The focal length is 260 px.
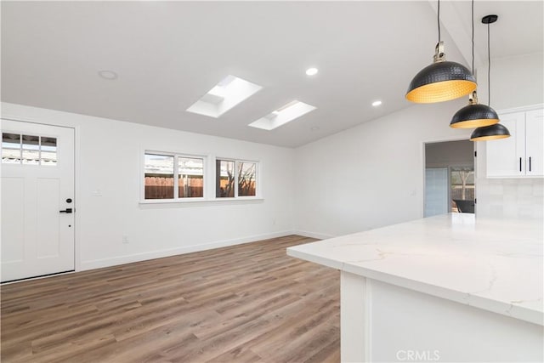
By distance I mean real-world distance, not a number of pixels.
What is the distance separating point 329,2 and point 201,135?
3.47 metres

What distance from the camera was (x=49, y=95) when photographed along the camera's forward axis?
3.28 metres

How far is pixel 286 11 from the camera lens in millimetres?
2336

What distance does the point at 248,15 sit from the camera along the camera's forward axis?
235 cm

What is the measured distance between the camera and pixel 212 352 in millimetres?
1956

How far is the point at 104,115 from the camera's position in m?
3.93

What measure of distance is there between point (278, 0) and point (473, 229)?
8.24 feet

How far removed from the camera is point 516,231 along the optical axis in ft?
6.39

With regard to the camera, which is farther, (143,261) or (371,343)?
(143,261)

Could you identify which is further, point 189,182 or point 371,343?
point 189,182

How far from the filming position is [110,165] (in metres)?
4.06

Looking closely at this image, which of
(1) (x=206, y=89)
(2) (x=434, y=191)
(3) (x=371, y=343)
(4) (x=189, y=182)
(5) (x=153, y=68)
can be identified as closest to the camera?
(3) (x=371, y=343)

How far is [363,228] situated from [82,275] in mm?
5087

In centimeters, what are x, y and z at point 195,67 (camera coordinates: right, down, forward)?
(-89, -134, 300)

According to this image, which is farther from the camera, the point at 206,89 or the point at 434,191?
the point at 434,191

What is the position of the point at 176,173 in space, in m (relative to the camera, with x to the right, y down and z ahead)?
(-1.83, -0.15, 4.89)

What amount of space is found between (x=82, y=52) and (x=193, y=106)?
5.89ft

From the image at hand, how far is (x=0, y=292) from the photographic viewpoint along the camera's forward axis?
307 centimetres

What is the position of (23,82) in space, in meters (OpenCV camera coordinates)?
(-2.88, -1.15, 2.96)

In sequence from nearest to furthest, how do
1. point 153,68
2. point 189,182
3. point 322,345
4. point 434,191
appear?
point 322,345 → point 153,68 → point 189,182 → point 434,191

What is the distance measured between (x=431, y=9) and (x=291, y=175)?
189 inches

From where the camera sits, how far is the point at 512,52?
9.73 ft

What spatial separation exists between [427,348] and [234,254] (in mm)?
4077
